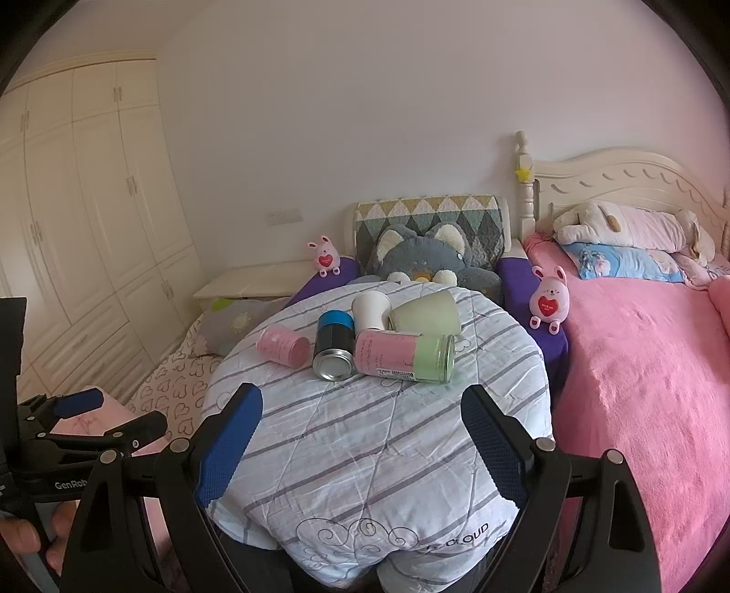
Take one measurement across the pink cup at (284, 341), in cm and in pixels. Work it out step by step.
True size ≈ 5.7 cm
Edges: (278, 362), (289, 329)
Size in the image = sqrt((289 - 278)^2 + (362 - 329)^2) = 35 px
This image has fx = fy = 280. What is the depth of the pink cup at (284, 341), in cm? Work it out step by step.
Depth = focal length * true size / size in the image = 280 * 5.7 / 35 = 45.6 cm
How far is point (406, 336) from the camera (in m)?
0.373
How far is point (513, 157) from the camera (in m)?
1.002
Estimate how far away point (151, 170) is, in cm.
142.1
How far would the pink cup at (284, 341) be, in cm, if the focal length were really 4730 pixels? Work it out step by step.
Depth = focal length * true size / size in the image = 4730 * 5.7 / 35 = 770.3 cm
